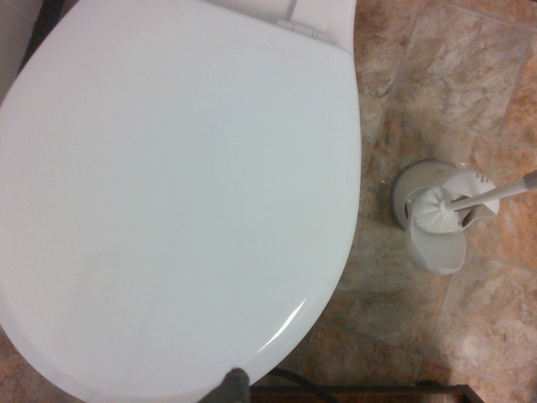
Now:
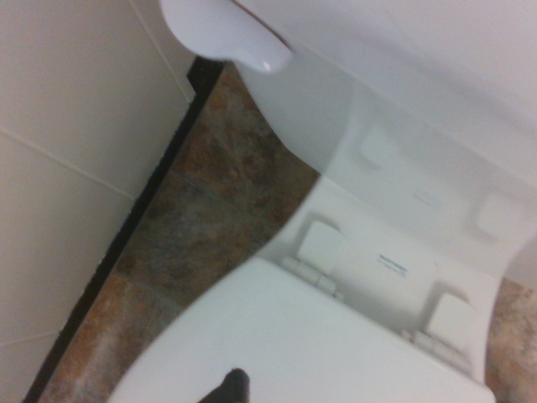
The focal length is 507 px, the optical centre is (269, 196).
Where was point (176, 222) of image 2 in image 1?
hidden
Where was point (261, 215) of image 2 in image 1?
hidden
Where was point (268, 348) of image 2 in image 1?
[135, 50]
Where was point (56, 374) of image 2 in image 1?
out of view
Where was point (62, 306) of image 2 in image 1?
out of view
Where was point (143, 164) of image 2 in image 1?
out of view
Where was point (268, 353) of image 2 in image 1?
[137, 54]
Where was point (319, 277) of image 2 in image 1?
out of view
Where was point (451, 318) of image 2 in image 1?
[315, 7]
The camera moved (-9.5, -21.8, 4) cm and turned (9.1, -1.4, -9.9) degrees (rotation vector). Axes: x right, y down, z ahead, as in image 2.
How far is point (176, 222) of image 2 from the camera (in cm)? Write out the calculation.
In image 1: hidden, so can't triangulate
Depth by eye ≈ 88.5 cm
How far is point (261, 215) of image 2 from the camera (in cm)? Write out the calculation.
In image 1: hidden, so can't triangulate
Depth by eye ≈ 89.4 cm
